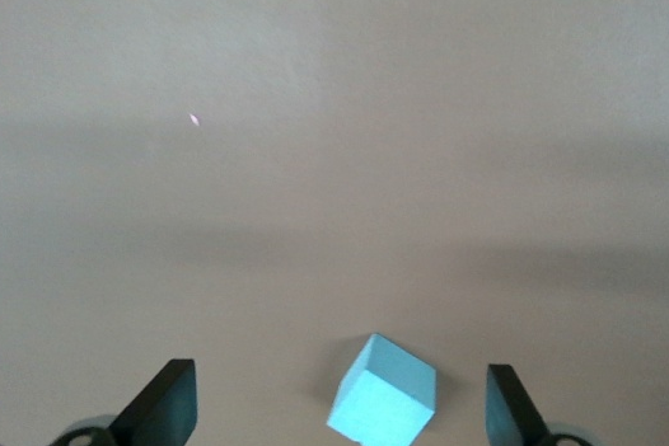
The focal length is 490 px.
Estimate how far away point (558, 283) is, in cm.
38.8
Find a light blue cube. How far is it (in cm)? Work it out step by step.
Location: (384, 405)
Opposite edges: (359, 442), (413, 355)
Size in pixels = sqrt((413 - 359)**2 + (442 - 355)**2) = 102 px
True size ~ 7.8 cm
Distance from the camera = focal length * true size / size in pixels = 490 * 7.8 / 102 = 37.5 cm
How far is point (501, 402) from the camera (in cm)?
13.2
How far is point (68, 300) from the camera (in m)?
0.446
